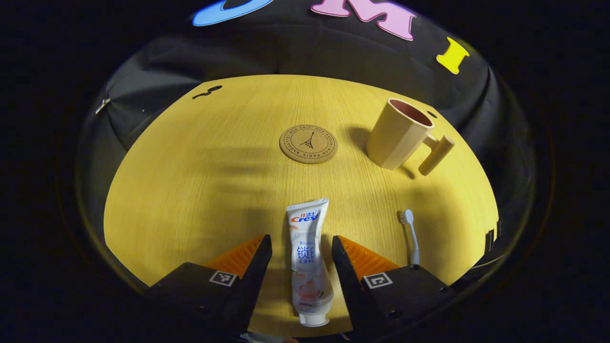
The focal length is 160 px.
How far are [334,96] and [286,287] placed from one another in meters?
0.452

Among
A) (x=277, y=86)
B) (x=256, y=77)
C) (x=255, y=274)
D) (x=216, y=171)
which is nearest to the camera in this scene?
(x=255, y=274)

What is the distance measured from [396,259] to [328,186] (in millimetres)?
135

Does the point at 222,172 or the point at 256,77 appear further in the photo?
the point at 256,77

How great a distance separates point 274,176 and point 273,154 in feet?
0.135

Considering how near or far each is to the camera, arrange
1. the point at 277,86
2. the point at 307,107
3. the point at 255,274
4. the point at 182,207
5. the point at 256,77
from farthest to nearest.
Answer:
the point at 256,77
the point at 277,86
the point at 307,107
the point at 182,207
the point at 255,274

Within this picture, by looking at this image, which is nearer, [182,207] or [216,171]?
[182,207]

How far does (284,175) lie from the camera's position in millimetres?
190

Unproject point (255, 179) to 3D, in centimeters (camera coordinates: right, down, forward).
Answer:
(-6.2, 0.3, 18.1)

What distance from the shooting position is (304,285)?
0.318ft

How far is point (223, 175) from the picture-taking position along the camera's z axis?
178 millimetres

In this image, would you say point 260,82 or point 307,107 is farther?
point 260,82

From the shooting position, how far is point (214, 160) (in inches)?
7.50

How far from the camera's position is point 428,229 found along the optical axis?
0.157 meters

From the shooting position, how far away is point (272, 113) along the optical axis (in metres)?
0.273

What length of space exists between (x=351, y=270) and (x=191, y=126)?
358mm

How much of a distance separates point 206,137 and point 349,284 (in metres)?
0.293

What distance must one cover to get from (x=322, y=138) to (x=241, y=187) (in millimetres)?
149

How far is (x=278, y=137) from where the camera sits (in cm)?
23.2

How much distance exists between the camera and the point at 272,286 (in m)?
0.111

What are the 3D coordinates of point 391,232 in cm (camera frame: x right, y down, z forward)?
(10.5, 7.7, 15.5)

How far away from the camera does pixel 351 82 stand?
1.520 feet

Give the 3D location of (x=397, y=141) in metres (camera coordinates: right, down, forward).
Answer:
(0.120, -0.052, 0.170)
